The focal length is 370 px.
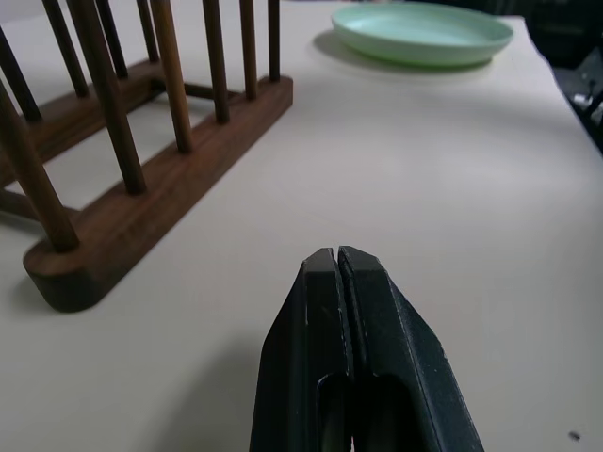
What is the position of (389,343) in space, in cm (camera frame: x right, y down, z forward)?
(1.5, 1.9, 6.2)

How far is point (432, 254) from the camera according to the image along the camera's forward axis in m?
0.155

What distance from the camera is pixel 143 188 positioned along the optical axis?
0.148 metres

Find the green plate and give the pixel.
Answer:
[422, 31]

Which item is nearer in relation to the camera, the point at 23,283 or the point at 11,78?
the point at 23,283

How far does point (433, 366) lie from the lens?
6.1cm

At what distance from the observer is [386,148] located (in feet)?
0.733

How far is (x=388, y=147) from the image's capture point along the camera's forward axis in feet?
0.736

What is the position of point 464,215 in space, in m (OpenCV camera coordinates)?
(0.078, -0.006, 0.177)

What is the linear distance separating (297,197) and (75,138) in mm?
136

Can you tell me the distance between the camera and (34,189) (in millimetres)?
107

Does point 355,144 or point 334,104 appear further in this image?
point 334,104

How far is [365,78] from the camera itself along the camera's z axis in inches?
12.51

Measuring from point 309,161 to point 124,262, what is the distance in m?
0.112

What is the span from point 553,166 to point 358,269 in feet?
0.669

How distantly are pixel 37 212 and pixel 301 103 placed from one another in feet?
0.649

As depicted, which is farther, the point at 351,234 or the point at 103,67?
the point at 351,234

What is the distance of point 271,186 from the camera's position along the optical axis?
0.188 m
